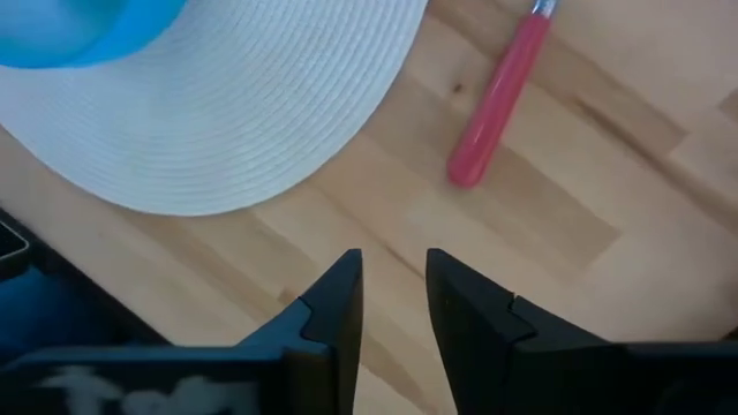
What offset, measured in the gripper's frame, separates the fingertips from the pink-red handle at (494, 104)?
Answer: right: 5.7 centimeters, then up: 3.5 centimeters, then forward: 11.1 centimeters
